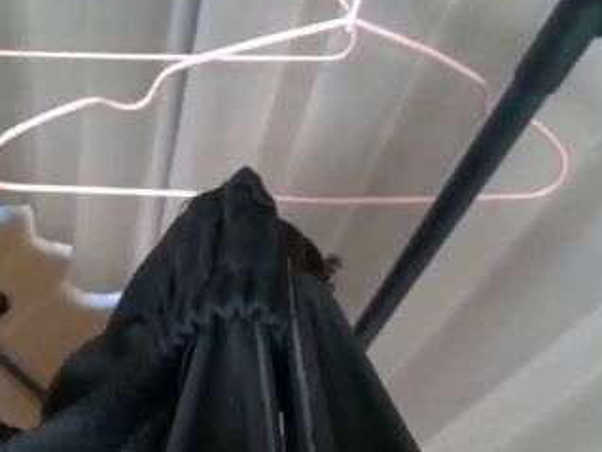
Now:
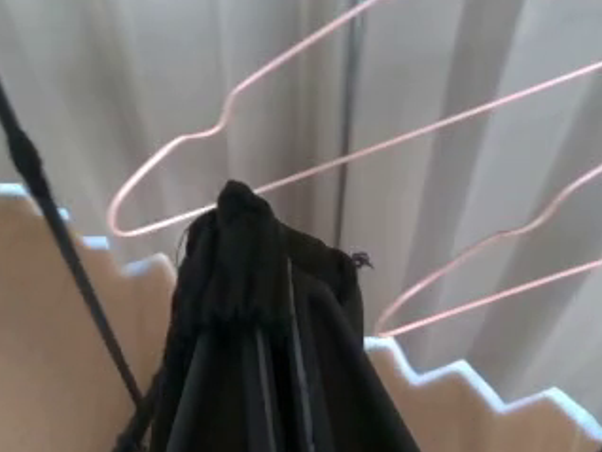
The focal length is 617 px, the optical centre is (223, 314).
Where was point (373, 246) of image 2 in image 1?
hidden
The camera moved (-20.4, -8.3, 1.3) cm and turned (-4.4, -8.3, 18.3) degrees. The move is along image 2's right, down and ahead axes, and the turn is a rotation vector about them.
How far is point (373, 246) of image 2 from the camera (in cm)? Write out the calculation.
In image 1: hidden, so can't triangulate
Estimated depth ≈ 111.0 cm
